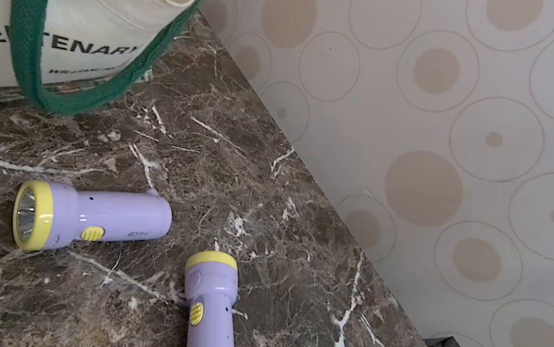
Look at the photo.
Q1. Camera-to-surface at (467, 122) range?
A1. Approx. 59.5 centimeters

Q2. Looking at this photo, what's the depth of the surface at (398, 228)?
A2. Approx. 66.8 centimeters

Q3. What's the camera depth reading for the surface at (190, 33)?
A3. Approx. 61.9 centimeters

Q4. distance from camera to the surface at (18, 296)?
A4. Approx. 26.1 centimeters

